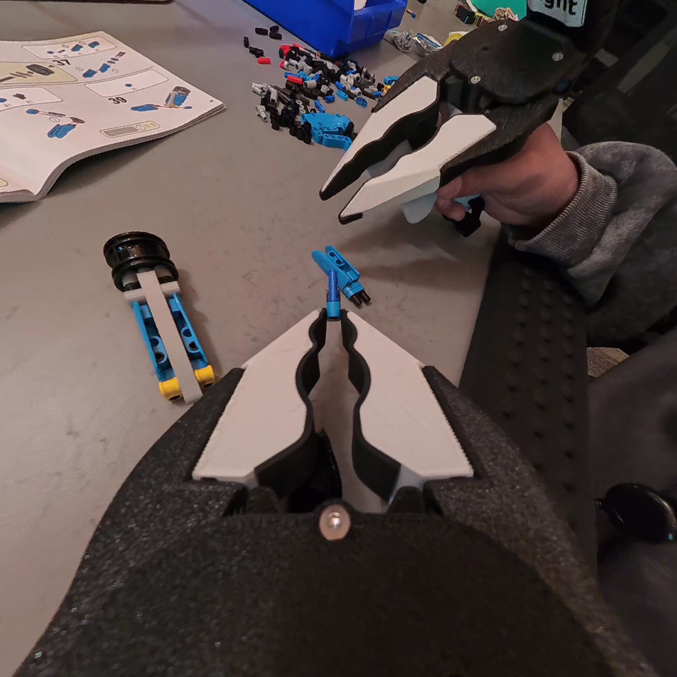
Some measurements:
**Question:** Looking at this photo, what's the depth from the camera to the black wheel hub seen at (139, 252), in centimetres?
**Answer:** Approx. 15cm.

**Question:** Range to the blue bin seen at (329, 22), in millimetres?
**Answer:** Approx. 366mm.

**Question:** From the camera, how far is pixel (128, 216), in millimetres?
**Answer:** Approx. 187mm.

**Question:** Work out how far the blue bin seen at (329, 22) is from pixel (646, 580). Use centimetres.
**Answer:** Approx. 61cm.

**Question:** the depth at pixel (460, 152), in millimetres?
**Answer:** Approx. 166mm.

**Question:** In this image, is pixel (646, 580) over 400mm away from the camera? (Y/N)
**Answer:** N.

